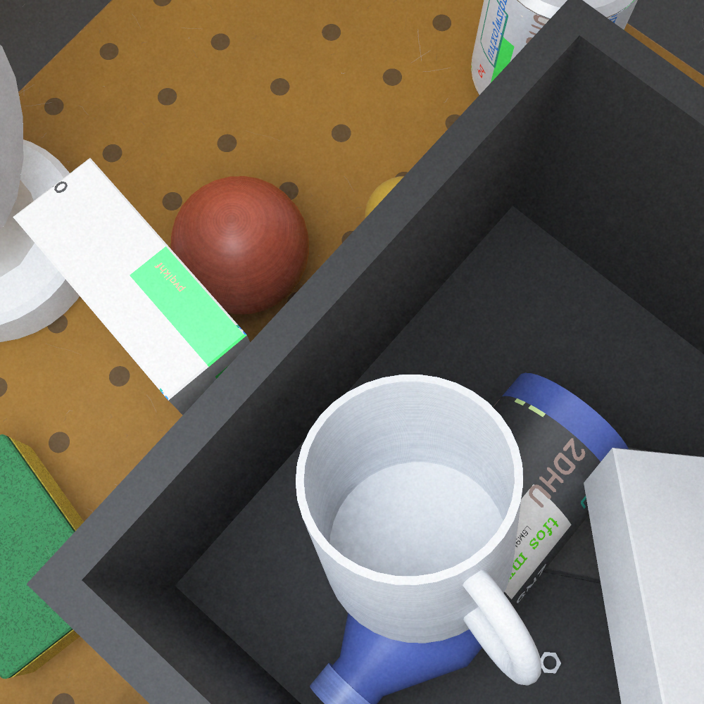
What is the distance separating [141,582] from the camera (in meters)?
0.406

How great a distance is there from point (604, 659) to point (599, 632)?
1.3cm

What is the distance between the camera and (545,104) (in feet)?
1.343

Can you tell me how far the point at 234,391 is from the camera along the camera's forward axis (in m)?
0.336

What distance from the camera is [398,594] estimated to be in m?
0.333

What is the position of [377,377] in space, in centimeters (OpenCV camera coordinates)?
(1.4, 1.4, 50.8)

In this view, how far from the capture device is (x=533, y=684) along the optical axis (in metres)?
0.469

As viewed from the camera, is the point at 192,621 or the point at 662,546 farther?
the point at 192,621

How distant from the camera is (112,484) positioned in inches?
19.62

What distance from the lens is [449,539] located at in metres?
0.406

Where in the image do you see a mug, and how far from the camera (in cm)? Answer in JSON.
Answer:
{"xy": [419, 514], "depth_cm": 41.4}

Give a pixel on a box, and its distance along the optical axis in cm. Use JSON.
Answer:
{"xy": [134, 284], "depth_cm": 35.3}

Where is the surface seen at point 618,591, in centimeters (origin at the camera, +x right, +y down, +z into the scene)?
(10.7, 9.6, 38.1)

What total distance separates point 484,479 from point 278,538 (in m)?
0.131

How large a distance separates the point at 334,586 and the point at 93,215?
173mm

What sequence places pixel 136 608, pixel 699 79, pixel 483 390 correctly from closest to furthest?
pixel 136 608, pixel 483 390, pixel 699 79

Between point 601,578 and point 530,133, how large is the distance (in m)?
0.197

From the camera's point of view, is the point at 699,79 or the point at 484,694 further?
the point at 699,79

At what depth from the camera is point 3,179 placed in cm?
41.5
